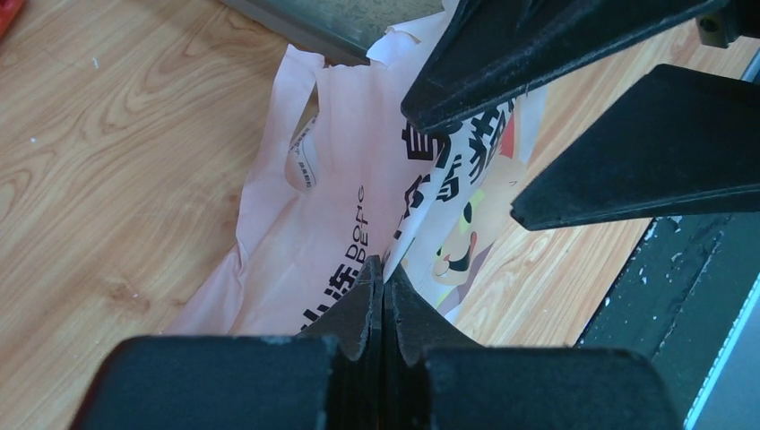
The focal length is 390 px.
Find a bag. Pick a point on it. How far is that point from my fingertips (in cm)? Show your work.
Where the fingertips would meet: at (383, 264), depth ≈ 14.9 cm
Bag: at (365, 188), depth ≈ 14.7 cm
Forward = object depth - fingertip depth = 14.7 - 14.9 = -0.2 cm
Right of the fingertips ≈ -0.7 cm
Down from the fingertips ≈ -2.9 cm
Straight-line distance = sqrt(forward^2 + right^2 + down^2) = sqrt((-0.2)^2 + (-0.7)^2 + (-2.9)^2) = 3.0 cm
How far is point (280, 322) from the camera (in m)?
0.165
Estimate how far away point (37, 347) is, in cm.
23.6
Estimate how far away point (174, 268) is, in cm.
25.8
